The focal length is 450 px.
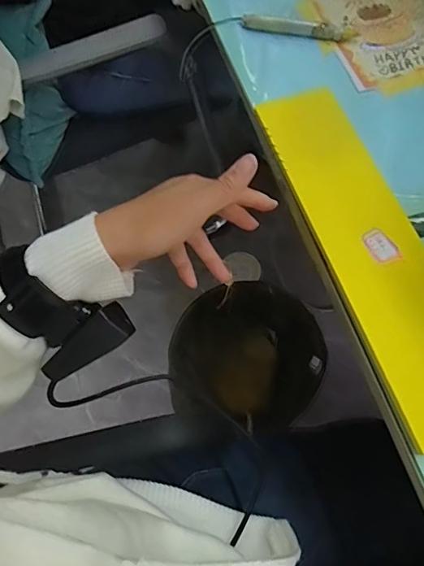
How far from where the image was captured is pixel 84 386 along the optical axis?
1.147 m

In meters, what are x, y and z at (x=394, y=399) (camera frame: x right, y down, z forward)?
(0.137, 0.087, 0.340)

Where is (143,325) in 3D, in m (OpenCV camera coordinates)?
(-0.184, 0.114, 1.215)

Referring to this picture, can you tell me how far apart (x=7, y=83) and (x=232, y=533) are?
659 mm

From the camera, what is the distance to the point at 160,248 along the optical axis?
1.012ft

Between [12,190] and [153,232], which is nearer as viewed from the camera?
[153,232]

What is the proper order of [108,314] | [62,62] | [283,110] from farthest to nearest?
[62,62] → [283,110] → [108,314]

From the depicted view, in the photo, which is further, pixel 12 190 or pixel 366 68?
pixel 12 190

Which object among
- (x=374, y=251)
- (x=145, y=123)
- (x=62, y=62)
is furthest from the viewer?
(x=145, y=123)

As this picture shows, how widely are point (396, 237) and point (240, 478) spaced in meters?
0.288

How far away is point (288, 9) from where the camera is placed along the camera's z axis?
537 millimetres

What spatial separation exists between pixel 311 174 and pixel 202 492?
0.336 meters

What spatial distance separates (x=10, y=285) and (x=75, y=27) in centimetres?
62.5

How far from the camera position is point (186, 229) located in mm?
313

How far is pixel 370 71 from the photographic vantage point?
1.600 ft

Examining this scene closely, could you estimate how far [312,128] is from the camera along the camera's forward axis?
17.51 inches

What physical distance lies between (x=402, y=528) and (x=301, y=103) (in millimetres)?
474

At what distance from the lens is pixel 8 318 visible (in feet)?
0.992

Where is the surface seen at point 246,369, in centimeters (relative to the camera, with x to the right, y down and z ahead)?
(8.0, 20.1, 105.4)

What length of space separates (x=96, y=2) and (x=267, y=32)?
39.2 centimetres

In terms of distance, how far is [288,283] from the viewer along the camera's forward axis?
3.761 ft

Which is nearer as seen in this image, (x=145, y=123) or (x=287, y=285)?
(x=145, y=123)

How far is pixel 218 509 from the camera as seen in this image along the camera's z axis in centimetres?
43.0
